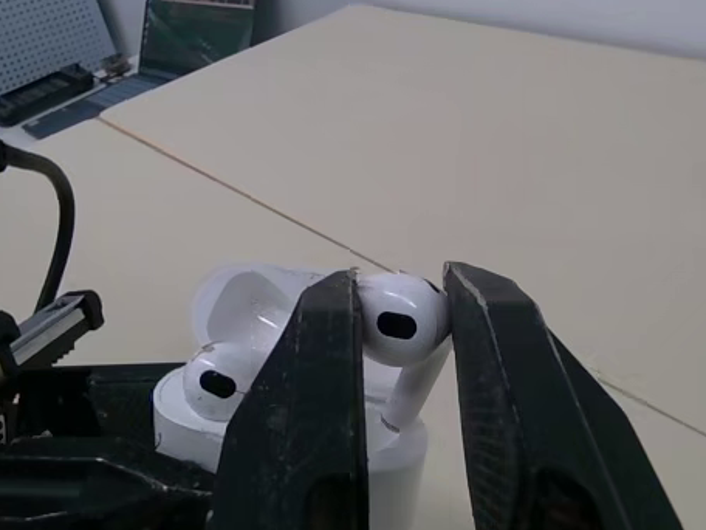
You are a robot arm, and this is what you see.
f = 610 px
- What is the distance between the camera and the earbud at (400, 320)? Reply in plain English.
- In camera coordinates, the earbud at (400, 320) has a depth of 9.3 centimetres.
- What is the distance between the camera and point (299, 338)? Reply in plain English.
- In camera coordinates, point (299, 338) has a depth of 7.5 centimetres.
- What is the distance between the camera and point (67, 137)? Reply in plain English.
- In camera coordinates, point (67, 137) has a depth of 59.0 centimetres.
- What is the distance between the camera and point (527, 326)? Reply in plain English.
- In camera coordinates, point (527, 326) has a depth of 7.5 centimetres.
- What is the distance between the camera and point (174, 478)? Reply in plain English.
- In camera coordinates, point (174, 478) has a depth of 10.6 centimetres.
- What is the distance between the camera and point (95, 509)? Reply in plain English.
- In camera coordinates, point (95, 509) has a depth of 10.1 centimetres.
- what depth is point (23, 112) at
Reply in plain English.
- In camera coordinates, point (23, 112) has a depth of 96.7 centimetres.
